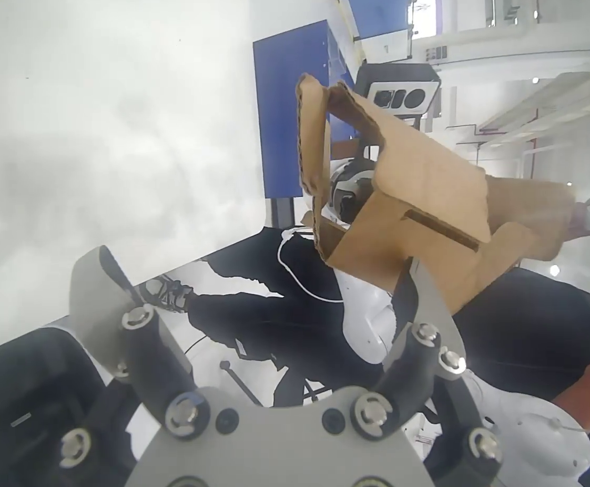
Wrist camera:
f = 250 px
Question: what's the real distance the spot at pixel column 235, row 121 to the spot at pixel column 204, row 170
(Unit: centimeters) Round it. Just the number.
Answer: 15

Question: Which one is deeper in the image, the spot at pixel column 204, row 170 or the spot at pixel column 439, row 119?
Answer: spot at pixel column 439, row 119

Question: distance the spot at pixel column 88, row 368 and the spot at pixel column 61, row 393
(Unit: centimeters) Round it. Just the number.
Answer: 8

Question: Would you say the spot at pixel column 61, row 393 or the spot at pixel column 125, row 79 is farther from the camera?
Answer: spot at pixel column 61, row 393

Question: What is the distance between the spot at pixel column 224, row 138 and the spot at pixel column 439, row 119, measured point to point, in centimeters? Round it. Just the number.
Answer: 786

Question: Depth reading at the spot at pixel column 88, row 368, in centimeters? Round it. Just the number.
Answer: 59

